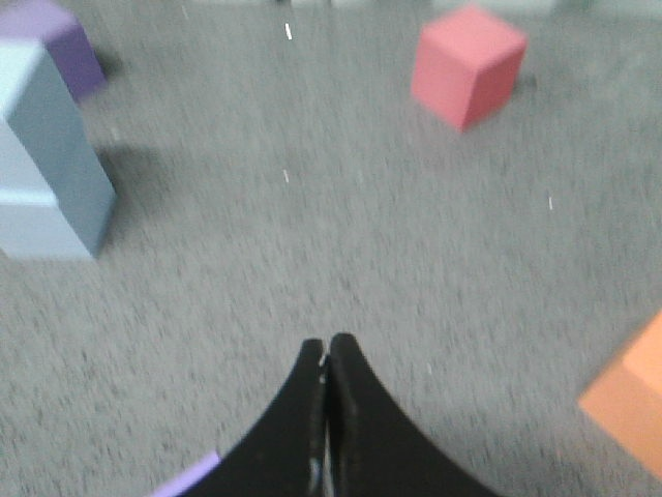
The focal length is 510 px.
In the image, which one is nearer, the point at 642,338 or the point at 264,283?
the point at 642,338

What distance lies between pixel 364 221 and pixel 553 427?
7.08 inches

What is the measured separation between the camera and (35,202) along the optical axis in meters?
0.31

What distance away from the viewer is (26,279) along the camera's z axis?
1.149 ft

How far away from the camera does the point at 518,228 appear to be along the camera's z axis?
37.7 cm

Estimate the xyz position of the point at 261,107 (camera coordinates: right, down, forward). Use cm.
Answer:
(-5.9, -11.5, 45.5)

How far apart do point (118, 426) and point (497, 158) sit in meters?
0.33

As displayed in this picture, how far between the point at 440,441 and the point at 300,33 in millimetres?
404

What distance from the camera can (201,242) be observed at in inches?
14.48

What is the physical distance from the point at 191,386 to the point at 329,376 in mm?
235

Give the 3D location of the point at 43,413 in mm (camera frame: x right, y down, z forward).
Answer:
(-164, 103, 298)

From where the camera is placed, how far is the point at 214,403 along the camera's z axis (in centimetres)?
30.1

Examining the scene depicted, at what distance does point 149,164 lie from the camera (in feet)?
1.35

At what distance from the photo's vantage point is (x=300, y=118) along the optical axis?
44.6 centimetres

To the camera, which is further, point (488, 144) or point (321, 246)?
point (488, 144)

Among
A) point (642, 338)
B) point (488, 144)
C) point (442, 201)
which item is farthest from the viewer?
point (488, 144)

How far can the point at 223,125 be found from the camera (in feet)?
1.44

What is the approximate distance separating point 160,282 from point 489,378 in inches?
8.75

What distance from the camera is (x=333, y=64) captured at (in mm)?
489

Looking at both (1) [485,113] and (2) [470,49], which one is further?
(1) [485,113]

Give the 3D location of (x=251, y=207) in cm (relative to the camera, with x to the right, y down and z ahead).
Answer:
(-5.8, -2.2, 38.7)

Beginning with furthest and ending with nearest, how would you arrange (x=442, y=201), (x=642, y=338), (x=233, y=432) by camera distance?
(x=442, y=201) → (x=233, y=432) → (x=642, y=338)

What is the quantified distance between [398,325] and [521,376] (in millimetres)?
79
